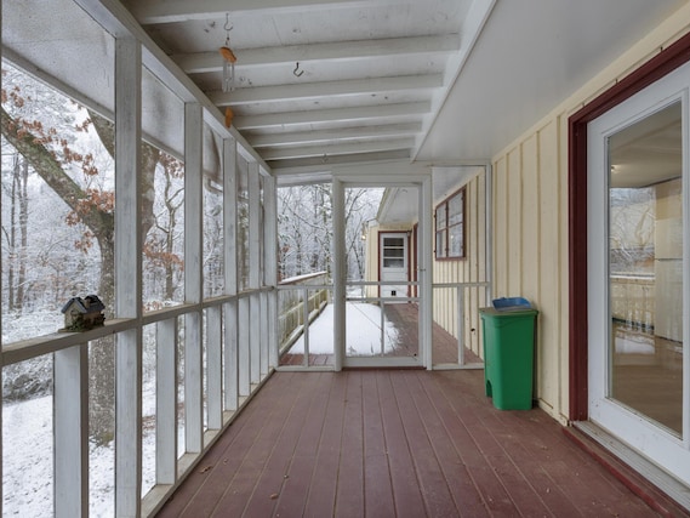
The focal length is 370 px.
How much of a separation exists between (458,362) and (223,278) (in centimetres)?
256

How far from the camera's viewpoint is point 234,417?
2743 mm

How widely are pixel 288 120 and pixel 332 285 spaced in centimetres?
170

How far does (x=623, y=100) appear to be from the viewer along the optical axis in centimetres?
199

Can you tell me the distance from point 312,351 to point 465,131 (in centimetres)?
295

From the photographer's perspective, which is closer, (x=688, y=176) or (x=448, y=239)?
(x=688, y=176)

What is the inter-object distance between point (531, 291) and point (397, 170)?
1.80 metres

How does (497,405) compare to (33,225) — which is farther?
(497,405)

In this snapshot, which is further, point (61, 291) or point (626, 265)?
point (626, 265)

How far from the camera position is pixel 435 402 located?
2960 mm

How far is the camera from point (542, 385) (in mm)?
2826

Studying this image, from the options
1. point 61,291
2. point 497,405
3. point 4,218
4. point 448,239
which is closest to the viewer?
point 4,218

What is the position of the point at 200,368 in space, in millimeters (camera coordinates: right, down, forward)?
(-851, 648, 2204)

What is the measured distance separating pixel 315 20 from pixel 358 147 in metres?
1.84

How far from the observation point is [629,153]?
204 cm

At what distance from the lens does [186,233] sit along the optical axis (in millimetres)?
2172

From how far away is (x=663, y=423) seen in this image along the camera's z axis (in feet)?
5.84

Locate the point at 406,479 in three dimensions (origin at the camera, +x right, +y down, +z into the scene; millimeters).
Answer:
(330, 1166, 1918)

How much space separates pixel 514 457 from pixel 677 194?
165cm

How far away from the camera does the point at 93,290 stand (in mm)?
1509

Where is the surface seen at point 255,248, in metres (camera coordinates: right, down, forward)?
(-0.84, -0.10, 3.50)

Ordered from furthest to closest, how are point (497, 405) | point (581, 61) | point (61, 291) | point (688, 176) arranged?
point (497, 405)
point (581, 61)
point (688, 176)
point (61, 291)

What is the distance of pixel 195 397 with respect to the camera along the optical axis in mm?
2169
